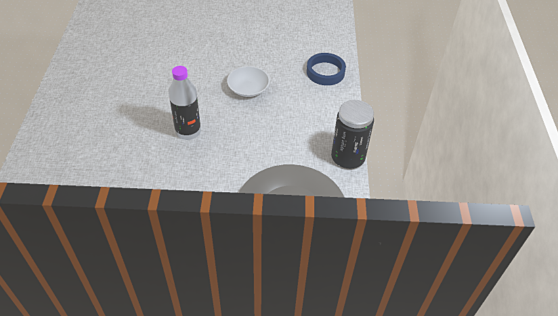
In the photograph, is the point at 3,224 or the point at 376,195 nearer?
the point at 3,224

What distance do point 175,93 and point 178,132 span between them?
117 millimetres

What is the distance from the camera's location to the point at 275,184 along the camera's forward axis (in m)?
1.14

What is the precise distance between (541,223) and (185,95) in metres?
0.75

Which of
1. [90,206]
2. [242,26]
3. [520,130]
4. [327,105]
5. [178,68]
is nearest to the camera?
[90,206]

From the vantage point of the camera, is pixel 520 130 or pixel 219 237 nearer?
pixel 219 237

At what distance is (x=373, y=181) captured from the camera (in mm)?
2328

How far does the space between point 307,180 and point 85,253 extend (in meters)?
0.71

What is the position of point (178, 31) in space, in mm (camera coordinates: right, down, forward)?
(-266, -335, 1472)

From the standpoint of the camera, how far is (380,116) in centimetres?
257.6

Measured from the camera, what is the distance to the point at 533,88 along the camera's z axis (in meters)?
1.15

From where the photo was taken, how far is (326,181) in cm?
114.3

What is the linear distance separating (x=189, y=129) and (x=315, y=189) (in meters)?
0.30

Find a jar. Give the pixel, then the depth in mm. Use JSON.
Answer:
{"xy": [352, 134], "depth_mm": 1096}

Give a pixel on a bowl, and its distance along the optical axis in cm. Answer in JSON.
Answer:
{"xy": [248, 81], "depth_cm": 134.7}

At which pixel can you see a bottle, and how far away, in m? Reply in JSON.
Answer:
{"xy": [184, 105], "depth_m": 1.144}

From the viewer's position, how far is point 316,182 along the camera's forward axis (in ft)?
3.75

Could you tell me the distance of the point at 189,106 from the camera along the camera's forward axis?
1.15 meters

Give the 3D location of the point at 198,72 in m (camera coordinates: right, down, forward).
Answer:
(-0.199, -0.212, 1.370)

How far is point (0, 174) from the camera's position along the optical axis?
1150 millimetres
